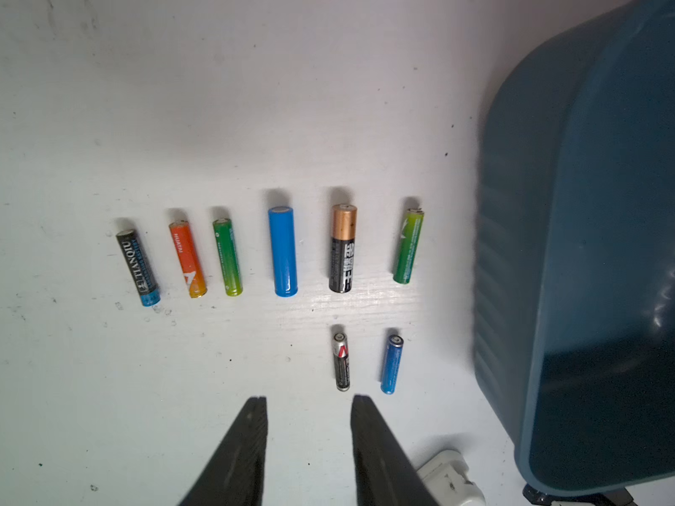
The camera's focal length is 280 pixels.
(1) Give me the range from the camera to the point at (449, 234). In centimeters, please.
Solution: Approximately 18.1 centimeters
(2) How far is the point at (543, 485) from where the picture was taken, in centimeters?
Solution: Approximately 17.3 centimeters
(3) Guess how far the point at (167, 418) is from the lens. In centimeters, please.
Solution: Approximately 20.3 centimeters
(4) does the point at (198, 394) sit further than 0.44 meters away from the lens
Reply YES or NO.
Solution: NO
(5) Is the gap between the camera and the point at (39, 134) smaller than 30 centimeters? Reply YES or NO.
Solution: YES
